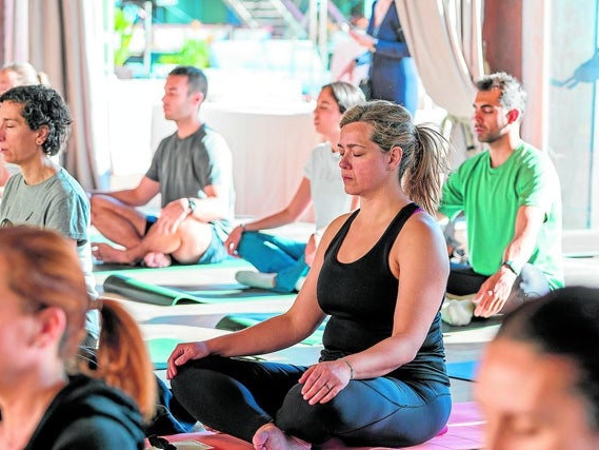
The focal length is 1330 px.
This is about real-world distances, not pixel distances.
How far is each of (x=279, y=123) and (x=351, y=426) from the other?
5563 mm

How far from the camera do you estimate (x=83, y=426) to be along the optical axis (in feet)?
5.54

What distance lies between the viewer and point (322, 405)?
2.95 m

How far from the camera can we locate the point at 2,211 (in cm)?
401

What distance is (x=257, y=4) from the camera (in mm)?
24123

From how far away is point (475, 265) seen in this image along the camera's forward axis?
5342mm

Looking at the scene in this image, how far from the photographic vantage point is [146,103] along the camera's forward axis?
1099cm

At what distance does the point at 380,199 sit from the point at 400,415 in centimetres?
54

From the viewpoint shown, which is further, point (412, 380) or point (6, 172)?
point (6, 172)

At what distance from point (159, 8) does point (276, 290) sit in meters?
20.7

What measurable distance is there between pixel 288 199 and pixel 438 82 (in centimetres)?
188

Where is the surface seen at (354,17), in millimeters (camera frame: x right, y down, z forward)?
(655, -2483, 15887)

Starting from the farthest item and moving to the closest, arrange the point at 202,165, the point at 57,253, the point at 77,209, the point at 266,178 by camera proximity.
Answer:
the point at 266,178, the point at 202,165, the point at 77,209, the point at 57,253

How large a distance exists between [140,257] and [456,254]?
5.42 feet

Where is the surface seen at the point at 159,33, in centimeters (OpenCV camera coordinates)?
(-239, -327, 2274)

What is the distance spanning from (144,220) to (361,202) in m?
3.59

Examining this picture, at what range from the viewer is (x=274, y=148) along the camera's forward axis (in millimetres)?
8484

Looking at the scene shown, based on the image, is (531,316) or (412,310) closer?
(531,316)

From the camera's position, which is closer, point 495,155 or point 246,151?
point 495,155

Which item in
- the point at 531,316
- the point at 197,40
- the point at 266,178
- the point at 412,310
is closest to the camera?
the point at 531,316

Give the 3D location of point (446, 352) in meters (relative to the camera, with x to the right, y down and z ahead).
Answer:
(0.52, 0.45, 4.68)

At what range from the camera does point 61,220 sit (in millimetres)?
3826

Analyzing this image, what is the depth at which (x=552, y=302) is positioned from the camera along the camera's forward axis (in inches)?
46.4
